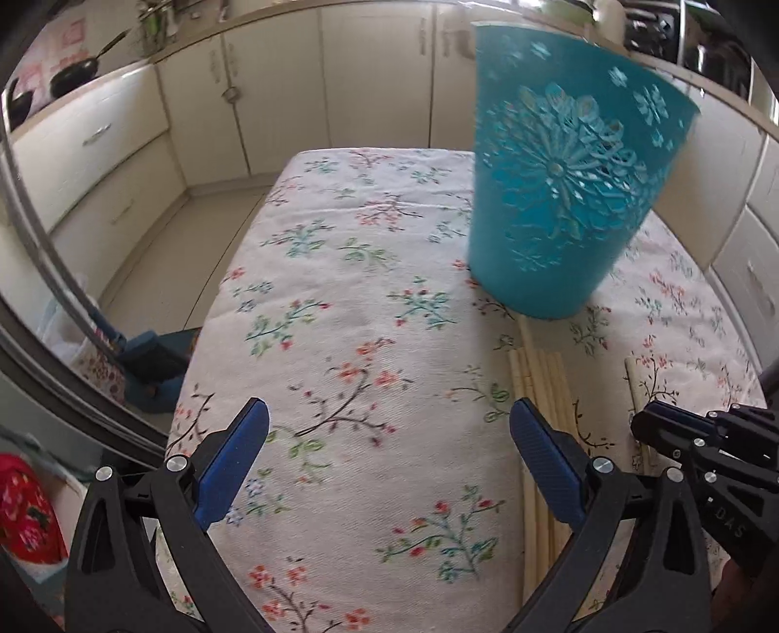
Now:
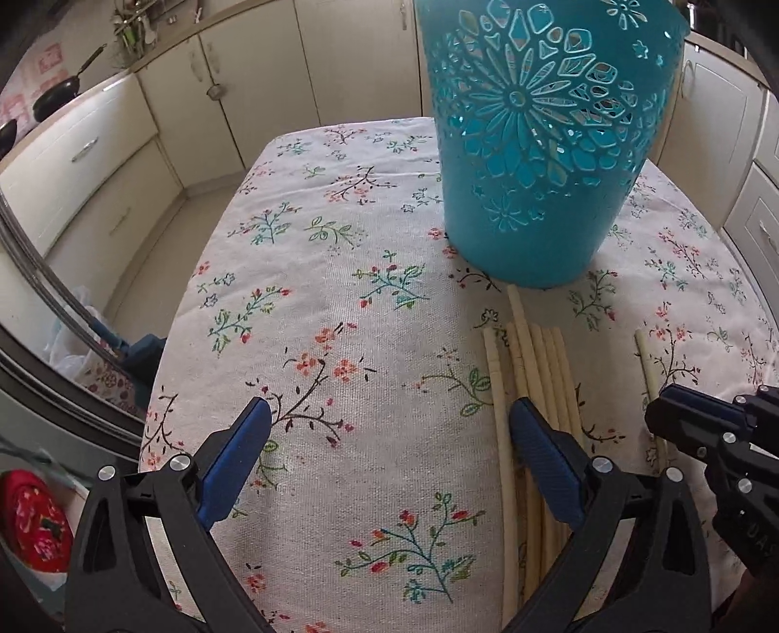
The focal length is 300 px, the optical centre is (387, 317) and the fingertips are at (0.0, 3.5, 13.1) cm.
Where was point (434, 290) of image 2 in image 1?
[459, 315]
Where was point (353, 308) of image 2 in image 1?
[391, 326]
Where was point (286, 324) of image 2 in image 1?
[327, 335]
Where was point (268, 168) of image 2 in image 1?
[297, 182]
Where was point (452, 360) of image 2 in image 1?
[476, 375]
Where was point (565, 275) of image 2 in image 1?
[569, 309]
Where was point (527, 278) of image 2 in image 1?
[537, 310]
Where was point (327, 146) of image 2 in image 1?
[354, 168]
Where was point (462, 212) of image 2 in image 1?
[489, 251]
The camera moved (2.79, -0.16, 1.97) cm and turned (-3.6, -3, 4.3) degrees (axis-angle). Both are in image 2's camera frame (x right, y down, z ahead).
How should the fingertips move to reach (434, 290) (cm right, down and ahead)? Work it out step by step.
In image 1: (459, 315)
Lens distortion: small
With the camera's turn undone = (459, 315) rotated by (3.6, 3, -4.3) degrees = (475, 290)
Disparity in x = 475 - 434 = 41 px
Pixels from centre = 475 - 387 = 88 px
Depth = (focal length × move right - pixels from centre × move ahead) / disparity = (300 × 2.79 - 88 × 1.97) / 41 = (837 - 173.36) / 41 = 663.64 / 41 = 16.2 cm
Right of the camera = (x - centre x) × depth / focal length = (434 - 387) × 16.2 / 300 = 2.5 cm
Down from the camera = (y - centre y) × depth / focal length = (290 - 317) × 16.2 / 300 = -1.5 cm
From the fingertips = (right, down, depth) - fingertips = (2.5, -1.5, 16.2) - (0.0, 3.5, 13.1) = (2.5, -5.0, 3.1) cm
If I closed now, would that point be between the fingertips? no
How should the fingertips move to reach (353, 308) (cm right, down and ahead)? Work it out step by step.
In image 1: (391, 326)
Lens distortion: small
With the camera's turn undone = (391, 326) rotated by (3.6, 3, -4.3) degrees = (407, 306)
Disparity in x = 407 - 353 = 54 px
Pixels from centre = 407 - 387 = 20 px
Depth = (focal length × move right - pixels from centre × move ahead) / disparity = (300 × 2.79 - 20 × 1.97) / 54 = (837 - 39.4) / 54 = 797.6 / 54 = 14.8 cm
Right of the camera = (x - centre x) × depth / focal length = (353 - 387) × 14.8 / 300 = -1.7 cm
Down from the camera = (y - centre y) × depth / focal length = (308 - 317) × 14.8 / 300 = -0.4 cm
From the fingertips = (right, down, depth) - fingertips = (-1.7, -0.4, 14.8) - (0.0, 3.5, 13.1) = (-1.7, -3.9, 1.7) cm
If I closed now, would that point be between the fingertips? no
